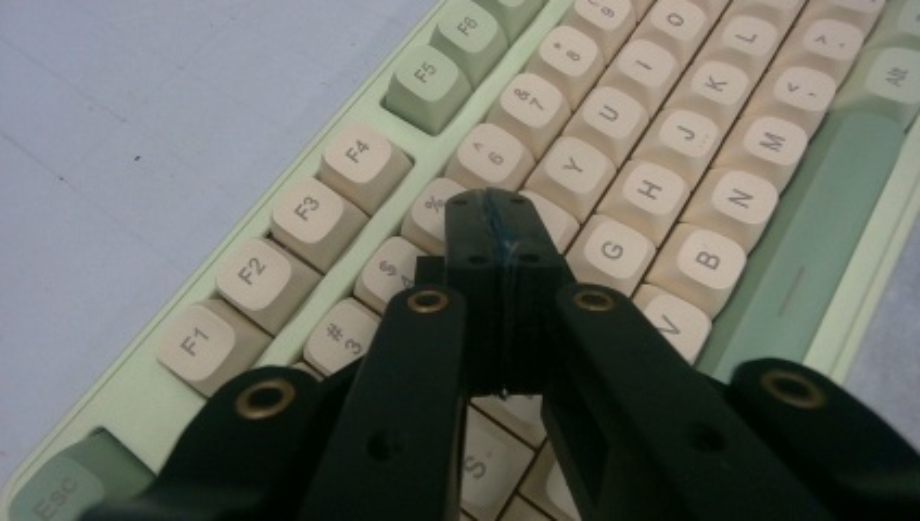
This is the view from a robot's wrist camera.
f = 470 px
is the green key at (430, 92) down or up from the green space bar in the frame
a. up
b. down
a
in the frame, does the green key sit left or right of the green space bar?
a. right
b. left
b
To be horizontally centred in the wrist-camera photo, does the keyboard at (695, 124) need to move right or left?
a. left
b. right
a
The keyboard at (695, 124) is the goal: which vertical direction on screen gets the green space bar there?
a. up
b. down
a
